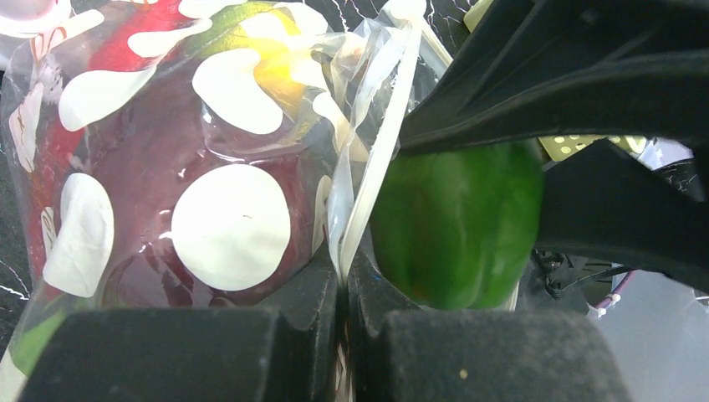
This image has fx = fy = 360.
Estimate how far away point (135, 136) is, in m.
0.101
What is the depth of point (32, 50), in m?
0.133
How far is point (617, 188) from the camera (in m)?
0.146
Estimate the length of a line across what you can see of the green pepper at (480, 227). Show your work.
True size ≈ 7.1 cm
Opposite edges: (373, 240), (538, 220)
Size in the image = √((538 - 373)² + (240 - 220)²) = 166 px
